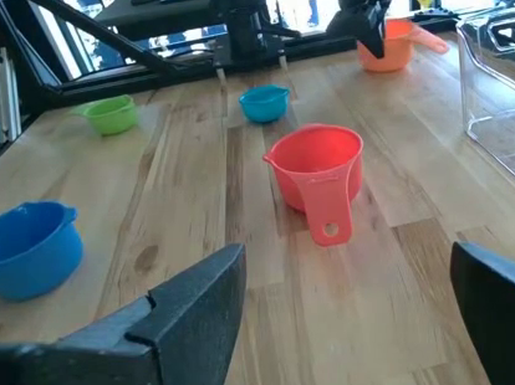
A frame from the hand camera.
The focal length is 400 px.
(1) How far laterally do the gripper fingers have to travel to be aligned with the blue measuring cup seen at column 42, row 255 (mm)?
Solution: 210 mm left
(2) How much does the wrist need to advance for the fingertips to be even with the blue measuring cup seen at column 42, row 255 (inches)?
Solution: 6.3 in
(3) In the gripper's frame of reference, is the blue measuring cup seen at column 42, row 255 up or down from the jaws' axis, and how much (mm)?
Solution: 92 mm down
